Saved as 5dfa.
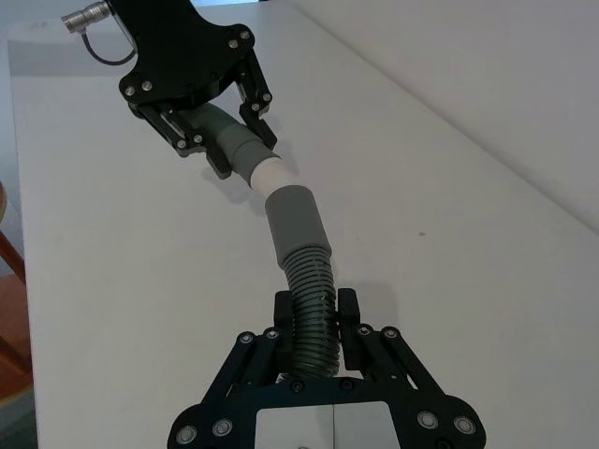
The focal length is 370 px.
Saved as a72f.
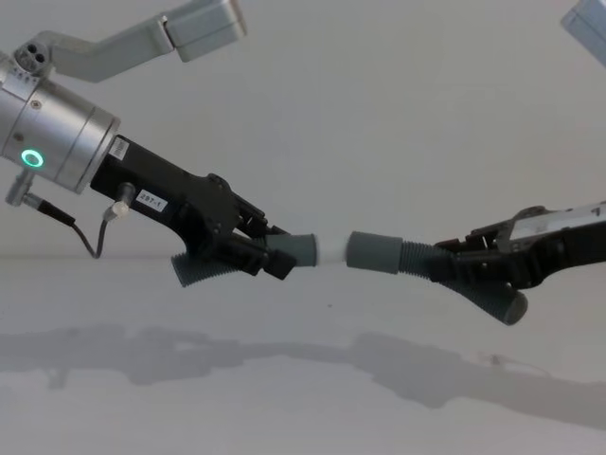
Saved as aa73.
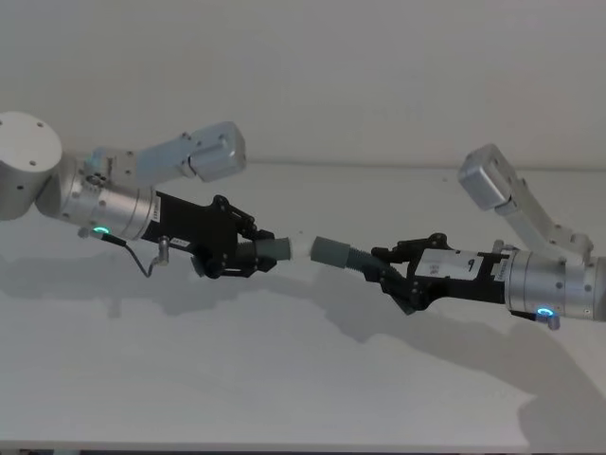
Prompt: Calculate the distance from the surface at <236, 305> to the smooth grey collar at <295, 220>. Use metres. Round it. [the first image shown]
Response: 0.13 m

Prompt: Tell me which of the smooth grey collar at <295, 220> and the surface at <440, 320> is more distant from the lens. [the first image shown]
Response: the surface at <440, 320>

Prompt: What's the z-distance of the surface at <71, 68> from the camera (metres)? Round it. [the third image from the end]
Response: 0.49 m

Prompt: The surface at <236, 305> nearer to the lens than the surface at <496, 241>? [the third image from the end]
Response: yes

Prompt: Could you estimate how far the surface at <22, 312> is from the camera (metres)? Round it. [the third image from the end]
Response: 1.01 m

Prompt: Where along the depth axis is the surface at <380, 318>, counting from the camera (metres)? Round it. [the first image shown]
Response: 0.28 m

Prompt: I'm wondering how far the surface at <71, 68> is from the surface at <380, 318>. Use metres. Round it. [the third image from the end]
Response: 0.51 m

